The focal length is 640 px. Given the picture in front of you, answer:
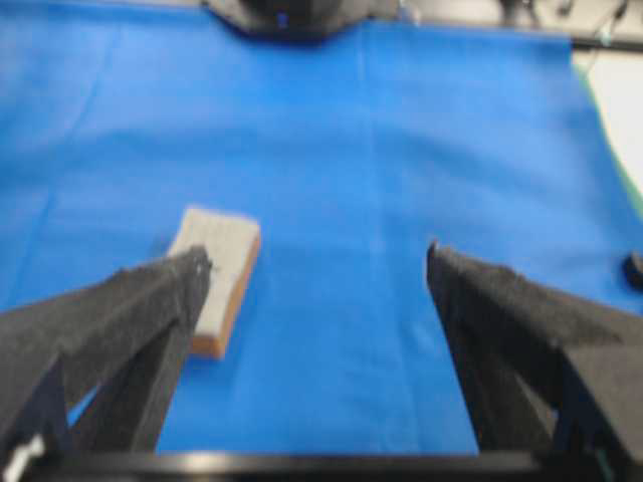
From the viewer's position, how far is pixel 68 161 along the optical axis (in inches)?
21.59

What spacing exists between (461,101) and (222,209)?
0.956ft

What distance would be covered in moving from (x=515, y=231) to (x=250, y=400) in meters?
0.267

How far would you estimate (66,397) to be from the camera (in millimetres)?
92

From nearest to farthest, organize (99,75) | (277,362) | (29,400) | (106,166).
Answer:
(29,400) → (277,362) → (106,166) → (99,75)

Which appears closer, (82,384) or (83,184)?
(82,384)

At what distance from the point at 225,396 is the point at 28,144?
0.304 m

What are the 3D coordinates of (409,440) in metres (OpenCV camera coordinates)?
(0.061, 0.126, 0.395)

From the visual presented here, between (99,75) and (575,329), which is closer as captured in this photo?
(575,329)

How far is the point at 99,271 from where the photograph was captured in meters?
0.471

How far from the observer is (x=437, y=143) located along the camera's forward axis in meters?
0.609

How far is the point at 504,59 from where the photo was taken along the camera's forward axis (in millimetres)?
731

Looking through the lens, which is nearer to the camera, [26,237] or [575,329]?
[575,329]

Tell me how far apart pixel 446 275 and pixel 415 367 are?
0.985 ft

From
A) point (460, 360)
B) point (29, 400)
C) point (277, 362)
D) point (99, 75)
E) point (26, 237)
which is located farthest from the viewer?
point (99, 75)

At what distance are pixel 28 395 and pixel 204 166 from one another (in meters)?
0.481

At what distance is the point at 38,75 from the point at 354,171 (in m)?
0.327

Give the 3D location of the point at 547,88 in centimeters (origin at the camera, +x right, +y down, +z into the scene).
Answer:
(25.8, -16.1, 69.5)

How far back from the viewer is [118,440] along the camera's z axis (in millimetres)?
124

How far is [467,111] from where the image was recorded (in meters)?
0.649

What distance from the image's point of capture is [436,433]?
0.400 metres

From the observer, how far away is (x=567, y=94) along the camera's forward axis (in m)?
0.691

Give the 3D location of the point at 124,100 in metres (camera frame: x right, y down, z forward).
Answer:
(-0.179, -0.130, 0.612)
